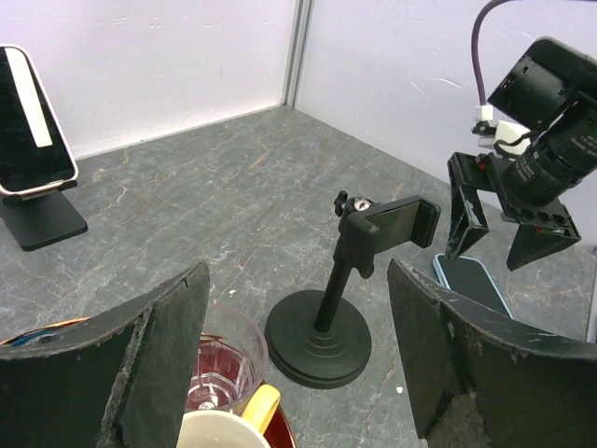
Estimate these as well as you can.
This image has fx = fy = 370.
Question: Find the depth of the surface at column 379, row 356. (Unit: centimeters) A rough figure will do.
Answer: Around 38 centimeters.

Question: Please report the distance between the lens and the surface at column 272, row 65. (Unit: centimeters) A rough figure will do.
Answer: It's roughly 84 centimeters from the lens.

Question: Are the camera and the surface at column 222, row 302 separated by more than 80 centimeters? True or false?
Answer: false

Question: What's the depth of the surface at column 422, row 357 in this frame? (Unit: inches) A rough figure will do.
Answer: Close to 4 inches.

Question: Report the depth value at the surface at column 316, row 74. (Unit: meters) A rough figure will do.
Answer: Around 0.86 meters.

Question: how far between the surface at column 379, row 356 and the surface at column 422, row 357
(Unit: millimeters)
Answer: Roughly 295 millimeters in a straight line.

